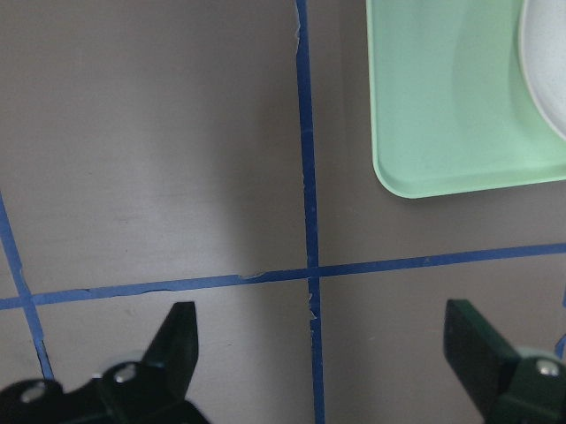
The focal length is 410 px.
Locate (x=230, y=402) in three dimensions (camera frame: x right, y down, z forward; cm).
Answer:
(-5.6, 18.1, 38.9)

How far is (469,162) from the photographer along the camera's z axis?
33.8cm

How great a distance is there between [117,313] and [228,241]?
11.5 centimetres

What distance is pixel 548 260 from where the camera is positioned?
0.372 metres

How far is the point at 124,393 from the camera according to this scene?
0.092m

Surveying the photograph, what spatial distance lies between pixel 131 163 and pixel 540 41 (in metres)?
0.322

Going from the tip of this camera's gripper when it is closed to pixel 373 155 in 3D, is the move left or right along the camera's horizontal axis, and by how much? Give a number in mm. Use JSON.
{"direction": "right", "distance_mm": 53}

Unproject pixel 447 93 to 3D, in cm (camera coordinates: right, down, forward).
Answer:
(12.2, -9.1, 31.9)

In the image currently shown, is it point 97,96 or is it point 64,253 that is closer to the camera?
point 97,96

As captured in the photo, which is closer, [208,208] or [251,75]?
[251,75]

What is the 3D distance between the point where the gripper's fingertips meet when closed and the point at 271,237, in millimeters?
187

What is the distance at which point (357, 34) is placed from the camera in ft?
0.987

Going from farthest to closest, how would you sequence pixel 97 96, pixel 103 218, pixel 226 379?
pixel 226 379 → pixel 103 218 → pixel 97 96

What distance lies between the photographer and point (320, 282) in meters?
0.360

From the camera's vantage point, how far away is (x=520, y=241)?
1.194 ft

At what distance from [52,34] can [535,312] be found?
0.463 m

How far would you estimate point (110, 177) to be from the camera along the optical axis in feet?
1.041

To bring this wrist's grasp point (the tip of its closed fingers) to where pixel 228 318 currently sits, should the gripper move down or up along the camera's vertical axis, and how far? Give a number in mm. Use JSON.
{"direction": "down", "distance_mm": 56}

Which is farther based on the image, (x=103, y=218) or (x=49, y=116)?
(x=103, y=218)

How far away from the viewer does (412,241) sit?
1.166 ft

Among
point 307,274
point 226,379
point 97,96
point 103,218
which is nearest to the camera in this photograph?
point 97,96

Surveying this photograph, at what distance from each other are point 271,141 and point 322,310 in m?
0.156

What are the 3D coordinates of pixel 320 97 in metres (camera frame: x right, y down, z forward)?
(0.023, -0.085, 0.312)

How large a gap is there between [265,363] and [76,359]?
0.546 ft

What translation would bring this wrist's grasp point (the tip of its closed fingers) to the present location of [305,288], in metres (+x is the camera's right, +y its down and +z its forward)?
(0.002, 0.029, 0.201)

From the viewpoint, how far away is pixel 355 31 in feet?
0.985

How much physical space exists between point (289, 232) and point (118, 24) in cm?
19.8
